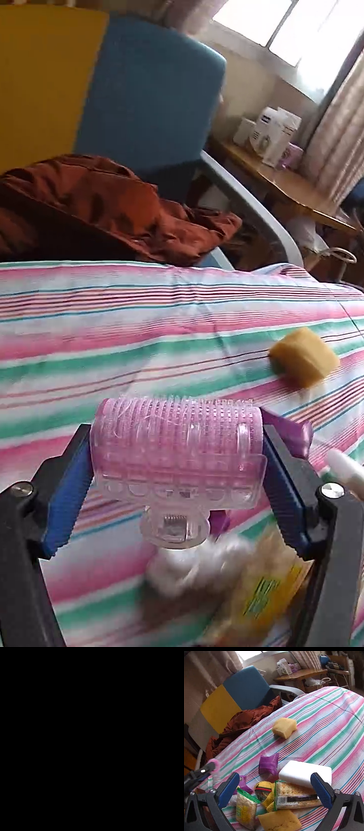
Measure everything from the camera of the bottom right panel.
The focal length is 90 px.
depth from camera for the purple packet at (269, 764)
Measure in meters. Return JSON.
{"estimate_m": 0.201}
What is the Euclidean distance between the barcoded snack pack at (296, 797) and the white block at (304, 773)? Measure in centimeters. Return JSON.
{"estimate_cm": 4.7}
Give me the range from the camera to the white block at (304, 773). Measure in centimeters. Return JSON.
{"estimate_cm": 13.4}
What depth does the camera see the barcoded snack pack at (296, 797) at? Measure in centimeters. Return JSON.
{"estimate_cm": 11.8}
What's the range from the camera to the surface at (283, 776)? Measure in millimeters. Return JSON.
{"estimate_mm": 144}
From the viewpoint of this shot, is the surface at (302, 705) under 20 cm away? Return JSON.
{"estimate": false}
